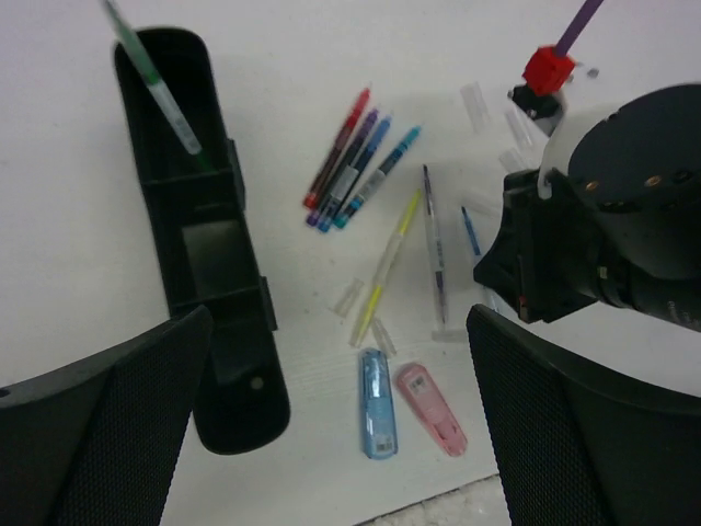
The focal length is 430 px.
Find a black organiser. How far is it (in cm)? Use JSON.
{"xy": [213, 216], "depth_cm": 32.5}
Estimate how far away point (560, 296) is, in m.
0.268
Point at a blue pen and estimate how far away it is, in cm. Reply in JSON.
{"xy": [368, 189], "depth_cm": 35.5}
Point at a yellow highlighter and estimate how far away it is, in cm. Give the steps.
Location: (386, 265)
Edge pixels: (353, 346), (416, 190)
Apparent size = √((416 - 353)² + (346 - 190)²) = 168 px
Real size ≈ 14.3 cm
Distance = focal length · real size / apparent size = 430 · 14.3 / 168 = 36.6 cm
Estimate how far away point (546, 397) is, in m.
0.090
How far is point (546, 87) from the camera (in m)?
0.237
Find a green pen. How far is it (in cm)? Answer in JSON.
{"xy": [137, 54], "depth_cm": 23.2}
